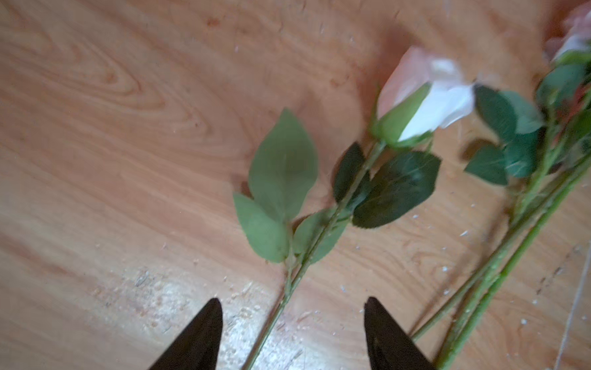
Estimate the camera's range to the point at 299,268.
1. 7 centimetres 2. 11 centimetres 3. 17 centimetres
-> 3
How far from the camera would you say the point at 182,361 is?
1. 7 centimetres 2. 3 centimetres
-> 1
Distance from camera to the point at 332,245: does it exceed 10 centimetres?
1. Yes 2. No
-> 1
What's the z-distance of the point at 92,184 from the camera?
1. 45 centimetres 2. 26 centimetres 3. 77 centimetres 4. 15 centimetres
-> 4
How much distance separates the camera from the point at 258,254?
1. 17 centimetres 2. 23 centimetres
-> 1
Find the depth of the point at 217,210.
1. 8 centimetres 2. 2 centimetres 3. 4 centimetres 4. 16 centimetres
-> 4
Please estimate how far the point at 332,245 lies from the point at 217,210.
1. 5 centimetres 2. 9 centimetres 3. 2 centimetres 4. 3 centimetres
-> 2
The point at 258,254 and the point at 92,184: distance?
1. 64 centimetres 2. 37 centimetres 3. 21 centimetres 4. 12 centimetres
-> 4
